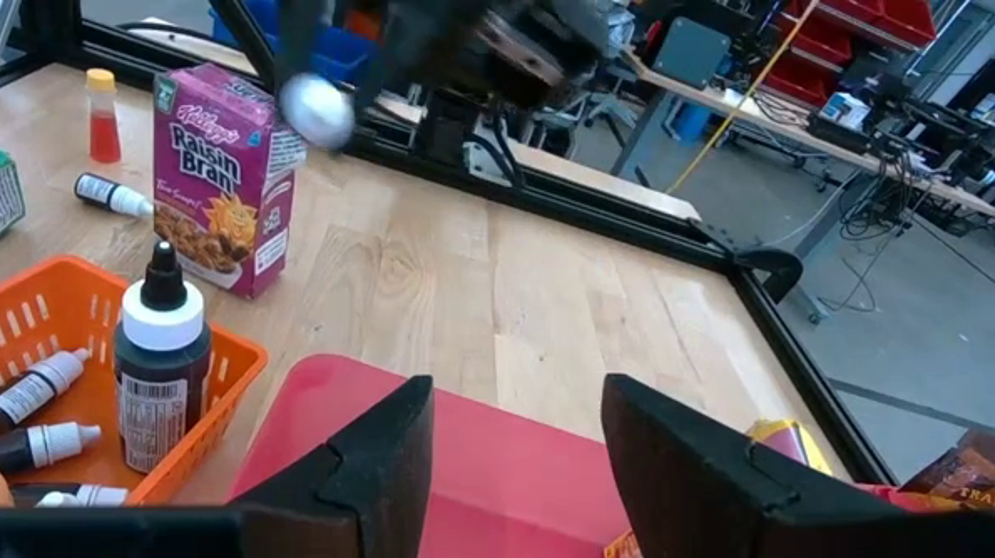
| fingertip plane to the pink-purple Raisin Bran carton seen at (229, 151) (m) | 0.198 |
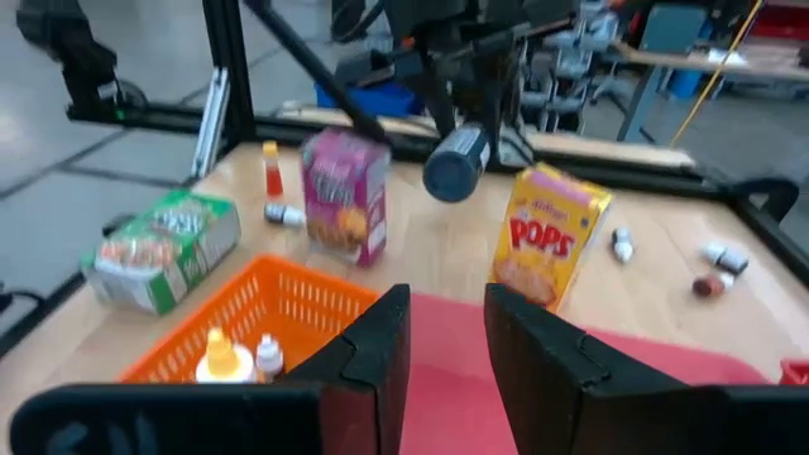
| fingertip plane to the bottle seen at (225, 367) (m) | 0.066 |
